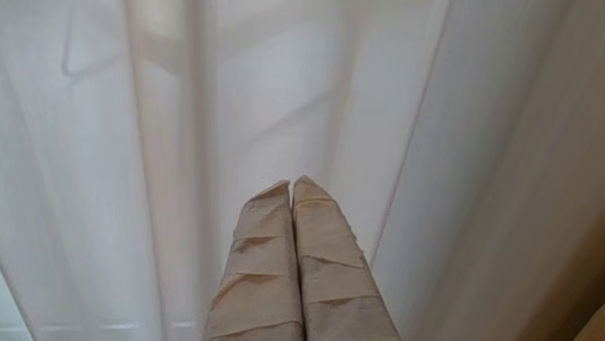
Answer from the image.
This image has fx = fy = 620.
If I'm looking through this camera, how far away is the spot at (381,2)?

538 millimeters.

Need depth of the spot at (386,143) from the camera.

634 millimeters.

Relative to the camera, is the spot at (207,273) nearer than the spot at (353,102)? Yes or no?

No.

Tell me how far into the scene the spot at (352,203) sits, measured from the camera.

677 millimeters.

Depth estimate for the spot at (396,80), please.

587 millimeters.

Based on this photo, what's the distance between the spot at (396,80) and the spot at (353,102)?

43 millimeters.

